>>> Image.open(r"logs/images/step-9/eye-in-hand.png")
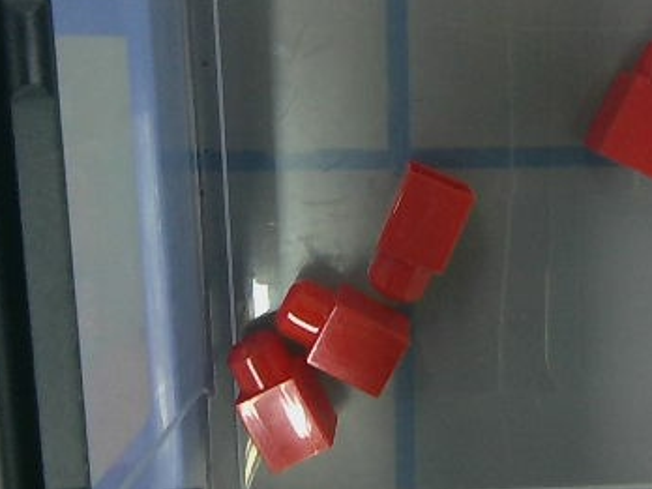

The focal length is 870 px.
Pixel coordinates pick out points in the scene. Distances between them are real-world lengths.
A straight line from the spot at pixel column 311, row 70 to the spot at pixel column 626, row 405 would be 8.9 in long.
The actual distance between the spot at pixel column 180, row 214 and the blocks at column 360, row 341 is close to 4.0 in.
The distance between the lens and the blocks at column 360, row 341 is 15.5 in.
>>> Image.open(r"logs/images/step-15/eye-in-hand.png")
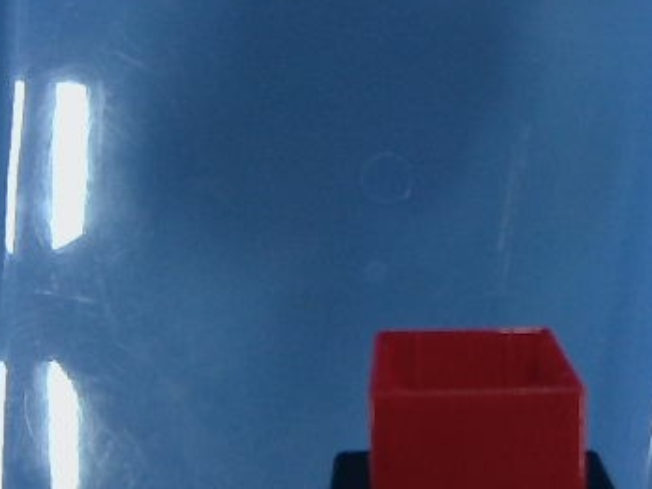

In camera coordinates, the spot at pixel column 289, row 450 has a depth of 10.8 in.
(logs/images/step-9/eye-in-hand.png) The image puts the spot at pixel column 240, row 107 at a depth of 16.1 in.
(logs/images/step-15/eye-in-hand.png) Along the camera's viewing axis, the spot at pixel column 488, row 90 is 10.2 in out.
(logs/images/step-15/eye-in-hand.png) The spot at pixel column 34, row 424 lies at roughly 10.2 in from the camera.
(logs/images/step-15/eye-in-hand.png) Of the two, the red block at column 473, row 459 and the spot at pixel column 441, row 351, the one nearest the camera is the red block at column 473, row 459.
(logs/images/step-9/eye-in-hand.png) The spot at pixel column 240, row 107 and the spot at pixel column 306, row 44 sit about 1.7 in from each other.
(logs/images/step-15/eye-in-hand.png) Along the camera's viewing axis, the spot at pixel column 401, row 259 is 10.5 in out.
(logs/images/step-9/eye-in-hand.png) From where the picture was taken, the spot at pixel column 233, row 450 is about 17.6 in away.
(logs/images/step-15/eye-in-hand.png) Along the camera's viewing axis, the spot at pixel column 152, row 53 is 9.4 in out.
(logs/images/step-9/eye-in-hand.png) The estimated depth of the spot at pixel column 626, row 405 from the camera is 16.8 in.
